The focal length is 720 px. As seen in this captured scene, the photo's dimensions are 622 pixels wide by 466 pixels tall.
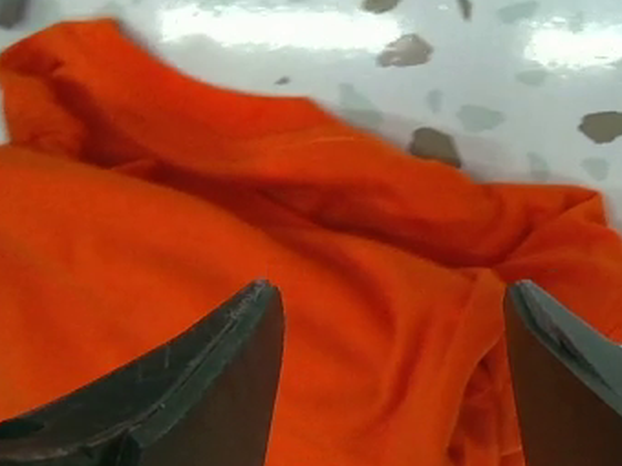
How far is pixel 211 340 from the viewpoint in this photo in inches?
4.33

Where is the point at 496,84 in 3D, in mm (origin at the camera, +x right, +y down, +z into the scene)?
(66, -53, 249)

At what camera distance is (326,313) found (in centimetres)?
22.8

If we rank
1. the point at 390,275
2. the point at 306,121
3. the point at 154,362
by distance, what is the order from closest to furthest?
the point at 154,362 < the point at 390,275 < the point at 306,121

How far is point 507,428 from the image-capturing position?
233 mm

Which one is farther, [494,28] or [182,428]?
[494,28]

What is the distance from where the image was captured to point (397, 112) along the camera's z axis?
266 millimetres

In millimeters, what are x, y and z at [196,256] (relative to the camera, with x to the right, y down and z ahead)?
(-37, 8, 246)

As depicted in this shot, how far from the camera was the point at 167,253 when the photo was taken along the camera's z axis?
24.9 centimetres

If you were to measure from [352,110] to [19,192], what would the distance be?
0.12 meters

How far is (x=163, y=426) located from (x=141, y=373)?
2.0 cm

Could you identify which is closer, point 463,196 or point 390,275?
point 390,275

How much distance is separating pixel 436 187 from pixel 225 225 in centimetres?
7.2

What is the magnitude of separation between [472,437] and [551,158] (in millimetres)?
100

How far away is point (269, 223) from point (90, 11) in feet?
0.42

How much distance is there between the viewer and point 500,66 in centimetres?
24.7

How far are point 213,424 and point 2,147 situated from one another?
0.20 m

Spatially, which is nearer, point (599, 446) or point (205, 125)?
point (599, 446)

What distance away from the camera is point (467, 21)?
249 millimetres

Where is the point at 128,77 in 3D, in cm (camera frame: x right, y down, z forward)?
(-7.4, -6.4, 30.2)

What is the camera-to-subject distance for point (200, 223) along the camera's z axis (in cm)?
24.7

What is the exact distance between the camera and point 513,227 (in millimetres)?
239

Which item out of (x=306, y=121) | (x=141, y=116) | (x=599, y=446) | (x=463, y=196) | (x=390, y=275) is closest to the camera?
(x=599, y=446)
